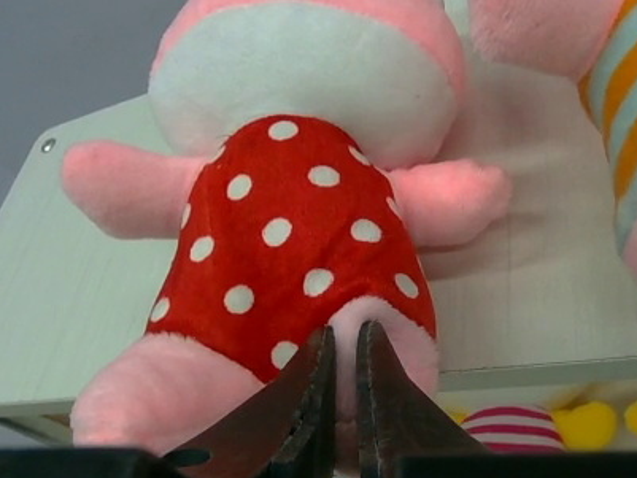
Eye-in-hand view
the red polka-dot outfit near column 281, row 231 depth (inches) ... 6.4
estimated depth of the point at column 448, row 432 (inches) ... 3.2
farther of the point at column 432, row 126 and the point at column 51, row 92 ... point at column 51, row 92
